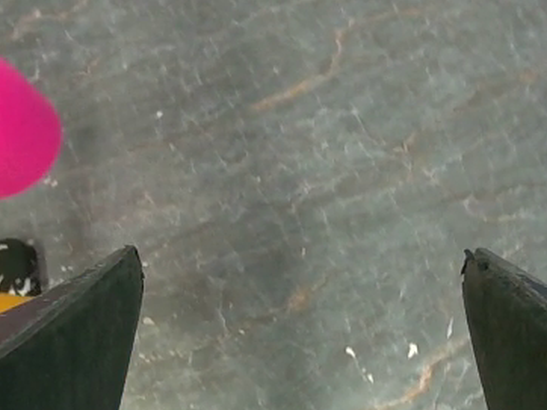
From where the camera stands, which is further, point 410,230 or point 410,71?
point 410,71

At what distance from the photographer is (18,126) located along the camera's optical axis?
0.36 meters

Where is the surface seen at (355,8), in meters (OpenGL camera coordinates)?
(0.074, 0.177, -0.525)

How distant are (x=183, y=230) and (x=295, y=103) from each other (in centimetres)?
14.3

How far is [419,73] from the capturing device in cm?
50.3

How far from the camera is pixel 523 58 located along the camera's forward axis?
1.628 feet

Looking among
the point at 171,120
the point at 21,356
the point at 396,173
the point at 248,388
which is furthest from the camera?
the point at 171,120

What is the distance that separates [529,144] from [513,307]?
405mm

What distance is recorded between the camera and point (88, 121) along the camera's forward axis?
524mm

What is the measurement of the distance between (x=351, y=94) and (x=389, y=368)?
0.748 feet

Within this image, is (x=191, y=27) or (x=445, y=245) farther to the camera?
(x=191, y=27)

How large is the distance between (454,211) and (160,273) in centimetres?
24.2

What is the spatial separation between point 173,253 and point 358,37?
247mm

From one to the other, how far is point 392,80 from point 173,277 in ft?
0.81

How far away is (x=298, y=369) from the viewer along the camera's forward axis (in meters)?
0.45

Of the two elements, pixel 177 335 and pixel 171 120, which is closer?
pixel 177 335

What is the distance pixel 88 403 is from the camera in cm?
11.5

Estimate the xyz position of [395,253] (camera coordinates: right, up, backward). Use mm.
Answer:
(97, -38, -466)

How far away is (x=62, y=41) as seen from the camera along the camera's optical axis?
1.798 feet

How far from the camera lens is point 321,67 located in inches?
20.23

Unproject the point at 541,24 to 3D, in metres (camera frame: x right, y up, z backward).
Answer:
(0.236, 0.158, -0.502)

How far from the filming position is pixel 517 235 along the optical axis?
45.9cm

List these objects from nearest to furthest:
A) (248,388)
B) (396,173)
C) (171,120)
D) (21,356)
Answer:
(21,356), (248,388), (396,173), (171,120)
